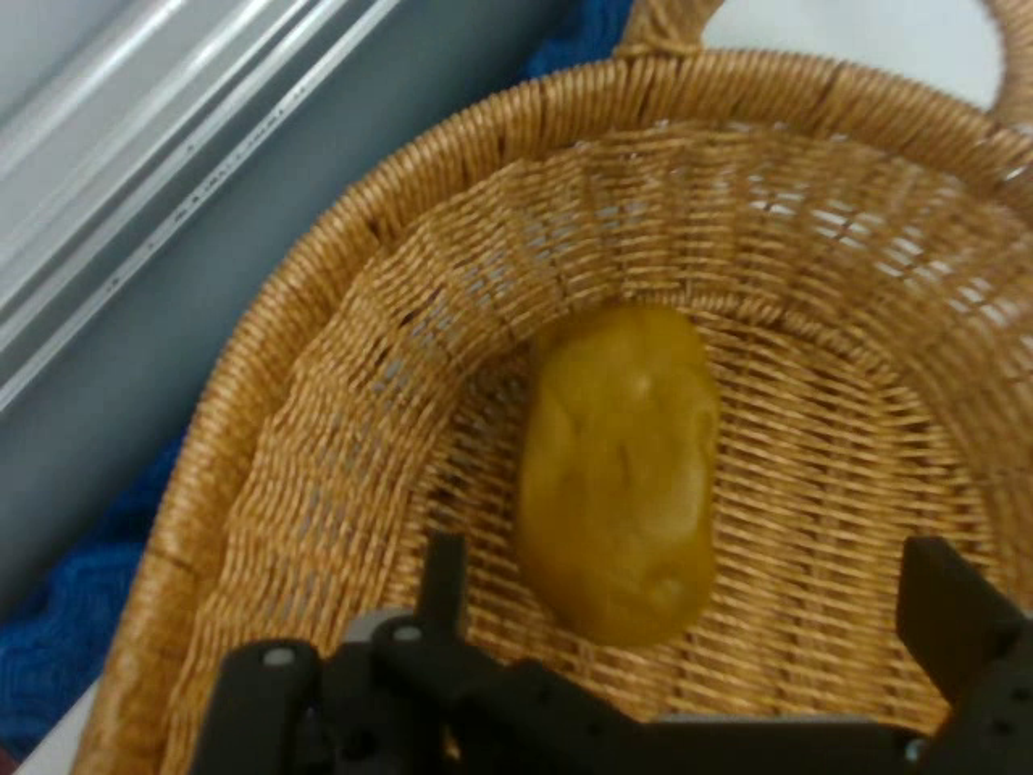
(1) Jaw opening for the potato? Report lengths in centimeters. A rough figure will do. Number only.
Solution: 5
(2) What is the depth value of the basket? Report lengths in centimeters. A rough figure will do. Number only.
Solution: 27
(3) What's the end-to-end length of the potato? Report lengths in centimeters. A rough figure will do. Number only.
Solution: 9
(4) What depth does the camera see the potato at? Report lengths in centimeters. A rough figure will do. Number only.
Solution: 24
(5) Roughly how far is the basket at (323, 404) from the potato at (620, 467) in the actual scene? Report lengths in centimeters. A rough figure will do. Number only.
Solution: 8
